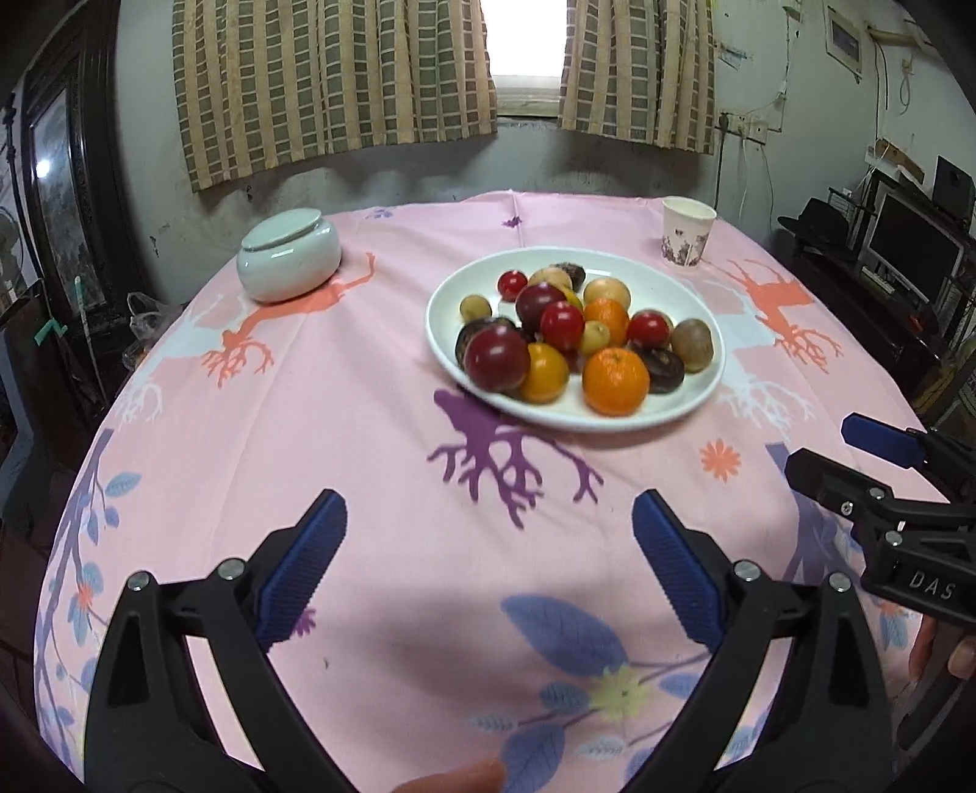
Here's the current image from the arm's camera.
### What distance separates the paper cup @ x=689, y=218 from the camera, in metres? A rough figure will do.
0.36 m.

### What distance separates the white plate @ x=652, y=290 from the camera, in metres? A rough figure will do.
0.35 m.

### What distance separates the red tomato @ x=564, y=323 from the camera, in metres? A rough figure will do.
0.24 m.

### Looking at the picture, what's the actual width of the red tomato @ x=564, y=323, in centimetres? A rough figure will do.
3 cm.

